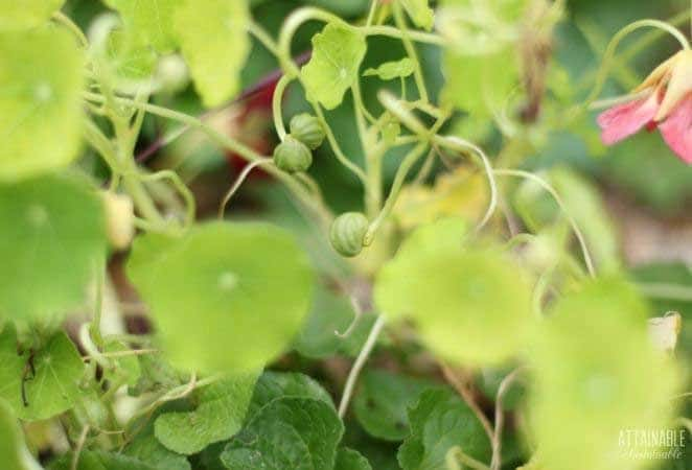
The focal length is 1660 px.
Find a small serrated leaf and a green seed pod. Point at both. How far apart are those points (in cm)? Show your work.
Small serrated leaf: pixel (207, 416), depth ≈ 42.2 cm
Green seed pod: pixel (348, 233), depth ≈ 39.4 cm
Difference in the image plane ≈ 5.8 cm
Depth difference = 42.2 − 39.4 = 2.8 cm
Distance = √(difference in the image plane² + depth difference²) = √(5.8² + 2.8²) = 6.4 cm
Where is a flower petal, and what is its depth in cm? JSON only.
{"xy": [627, 118], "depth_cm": 41.6}
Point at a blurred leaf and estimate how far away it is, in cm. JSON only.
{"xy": [224, 294], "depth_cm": 32.6}
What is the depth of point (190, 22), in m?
0.35
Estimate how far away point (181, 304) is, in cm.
32.7
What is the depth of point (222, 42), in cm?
34.7
